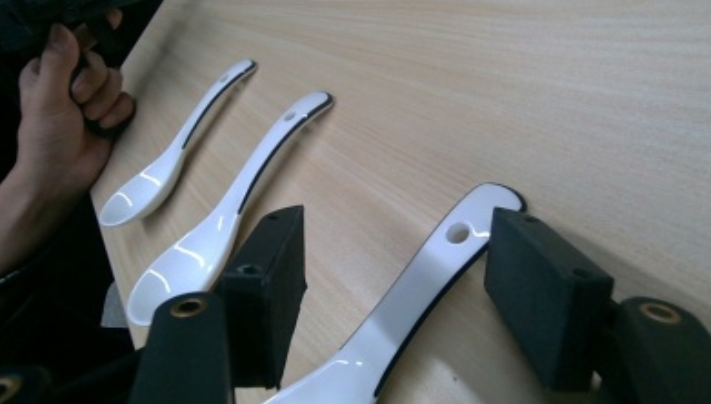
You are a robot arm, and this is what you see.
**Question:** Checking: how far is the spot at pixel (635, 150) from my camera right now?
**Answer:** ~10.1 cm.

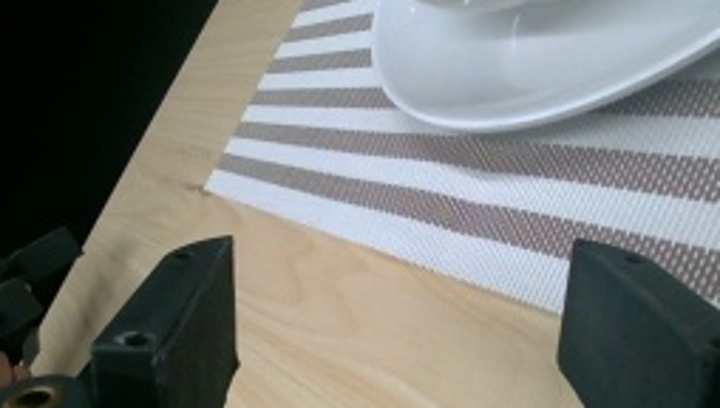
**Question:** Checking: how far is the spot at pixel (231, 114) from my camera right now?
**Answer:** ~40.1 cm.

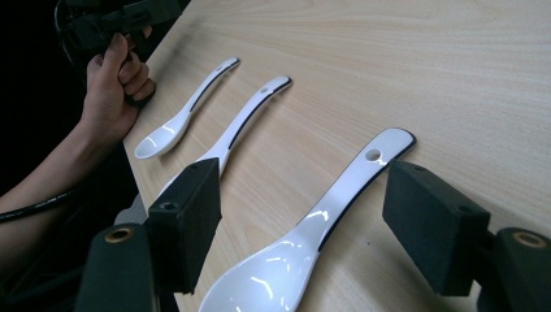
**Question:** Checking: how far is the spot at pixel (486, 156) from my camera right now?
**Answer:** ~11.0 cm.

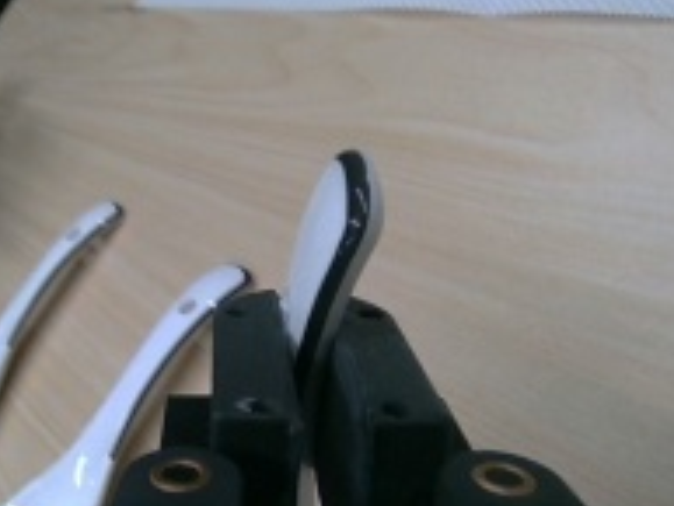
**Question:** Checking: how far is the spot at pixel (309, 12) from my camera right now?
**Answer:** ~28.8 cm.

